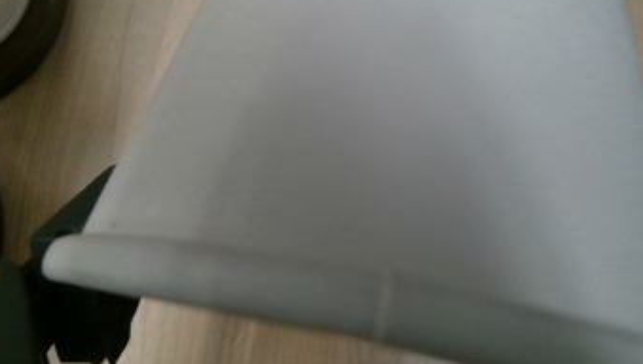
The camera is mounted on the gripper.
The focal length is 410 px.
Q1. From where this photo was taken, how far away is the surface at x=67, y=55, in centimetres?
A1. About 15.7 centimetres.

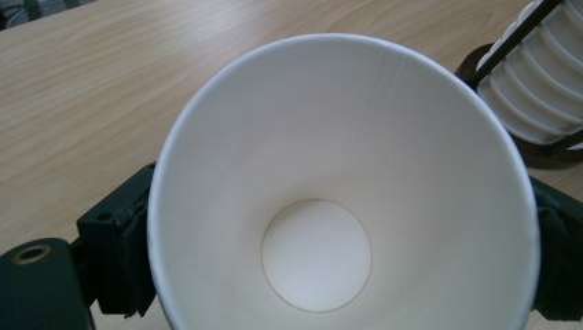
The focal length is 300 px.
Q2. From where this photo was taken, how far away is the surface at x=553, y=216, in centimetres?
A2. About 6.4 centimetres.

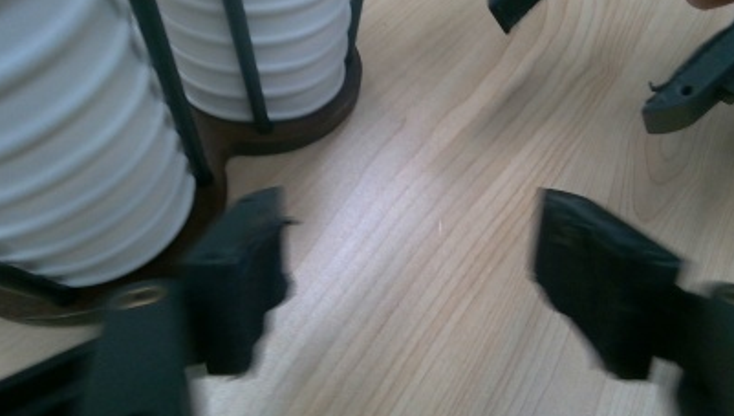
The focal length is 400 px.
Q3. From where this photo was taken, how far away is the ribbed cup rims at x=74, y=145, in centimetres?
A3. About 9.7 centimetres.

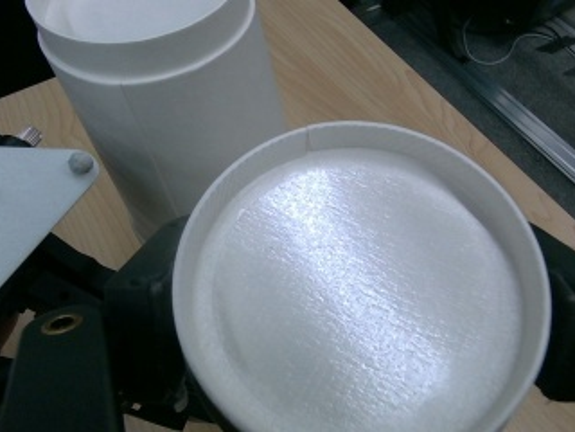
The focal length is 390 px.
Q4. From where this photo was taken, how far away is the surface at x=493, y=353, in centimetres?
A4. About 6.9 centimetres.

